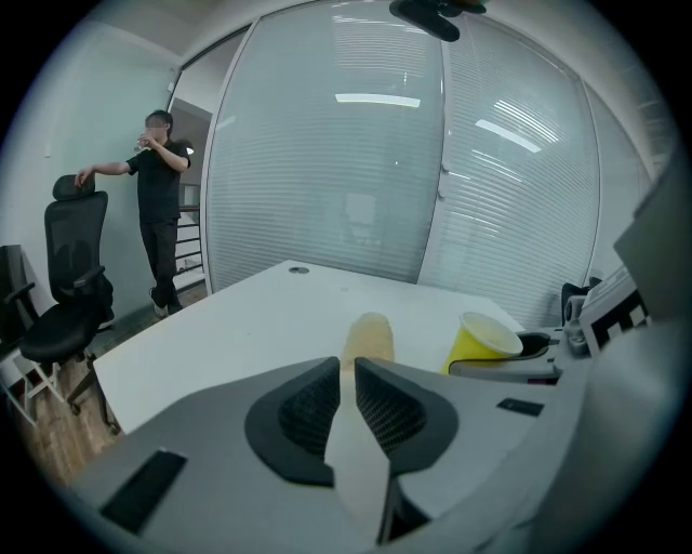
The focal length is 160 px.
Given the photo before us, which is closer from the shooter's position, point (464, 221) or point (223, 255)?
point (464, 221)

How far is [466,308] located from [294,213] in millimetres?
675

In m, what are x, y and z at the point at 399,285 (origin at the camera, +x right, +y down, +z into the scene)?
(0.174, 0.038, 0.509)

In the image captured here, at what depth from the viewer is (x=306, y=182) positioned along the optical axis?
56.5 cm

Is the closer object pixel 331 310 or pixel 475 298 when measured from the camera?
pixel 331 310

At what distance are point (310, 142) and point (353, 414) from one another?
758mm

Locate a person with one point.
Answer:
[159, 205]

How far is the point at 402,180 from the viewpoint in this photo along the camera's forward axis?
504mm

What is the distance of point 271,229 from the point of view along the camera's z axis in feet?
2.12

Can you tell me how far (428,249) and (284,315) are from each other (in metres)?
0.50

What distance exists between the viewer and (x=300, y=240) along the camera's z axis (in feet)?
2.09

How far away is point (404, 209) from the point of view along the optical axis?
53.2 cm

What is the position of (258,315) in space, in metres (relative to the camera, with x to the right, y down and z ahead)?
(-0.151, 0.074, 0.261)

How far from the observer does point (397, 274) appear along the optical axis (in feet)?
1.99

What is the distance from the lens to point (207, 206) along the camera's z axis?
0.67 metres

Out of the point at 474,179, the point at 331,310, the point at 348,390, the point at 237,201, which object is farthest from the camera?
the point at 237,201

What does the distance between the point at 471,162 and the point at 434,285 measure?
0.48 meters

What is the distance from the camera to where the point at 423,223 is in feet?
1.75
